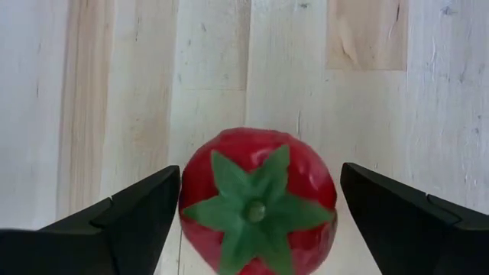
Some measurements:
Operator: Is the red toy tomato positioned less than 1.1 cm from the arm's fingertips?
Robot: no
